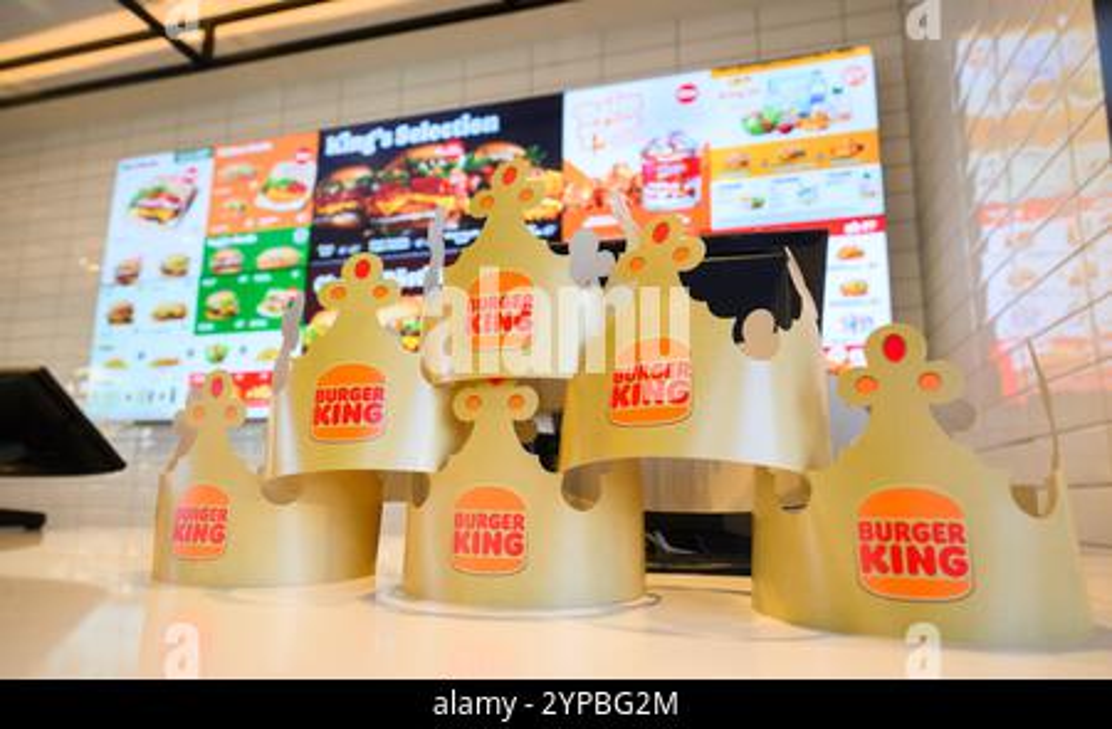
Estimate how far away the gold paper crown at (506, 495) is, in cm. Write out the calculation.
Endpoints: (406, 507), (643, 507)
Physical span ≈ 18.5 cm
Span in pixels = 643 - 406 = 237 px
Focal length ≈ 760 px
Distance = focal length * physical span / span in pixels = 760 * 18.5 / 237 = 59.3 cm
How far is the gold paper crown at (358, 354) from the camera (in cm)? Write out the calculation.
Endpoints: (360, 254), (360, 470)
Physical span ≈ 18.6 cm
Span in pixels = 470 - 254 = 216 px
Distance = focal length * physical span / span in pixels = 760 * 18.6 / 216 = 65.4 cm
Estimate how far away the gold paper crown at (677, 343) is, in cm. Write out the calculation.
Endpoints: (563, 405), (828, 404)
Physical span ≈ 19.8 cm
Span in pixels = sqrt((828 - 563)^2 + (405 - 404)^2) = 265 px
Distance = focal length * physical span / span in pixels = 760 * 19.8 / 265 = 56.8 cm
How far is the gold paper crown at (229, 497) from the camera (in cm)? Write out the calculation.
Endpoints: (158, 478), (382, 480)
Physical span ≈ 20.8 cm
Span in pixels = sqrt((382 - 158)^2 + (480 - 478)^2) = 224 px
Distance = focal length * physical span / span in pixels = 760 * 20.8 / 224 = 70.6 cm
